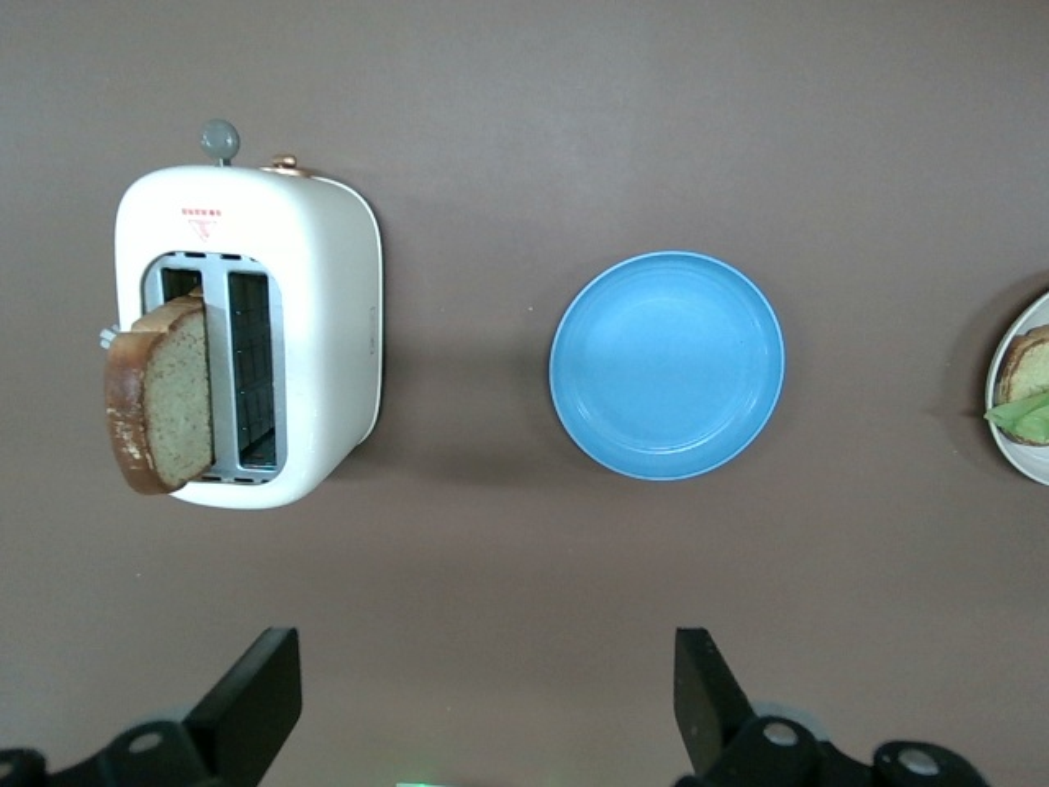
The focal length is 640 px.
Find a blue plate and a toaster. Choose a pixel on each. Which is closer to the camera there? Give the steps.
Blue plate: pixel (667, 361), depth ≈ 55.4 cm
Toaster: pixel (279, 241), depth ≈ 38.2 cm
Compare the depths: 38.2 < 55.4
Answer: toaster
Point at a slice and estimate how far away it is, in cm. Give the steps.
Location: (158, 389)
Edges: (152, 311), (165, 493)
Size in pixels = √((165 - 152)² + (493 - 311)²) = 182 px
Real size ≈ 10.5 cm
Distance from the camera = focal length · real size / size in pixels = 640 · 10.5 / 182 = 36.9 cm
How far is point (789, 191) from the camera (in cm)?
52.1
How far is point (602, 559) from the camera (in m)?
0.61
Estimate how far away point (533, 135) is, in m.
0.51
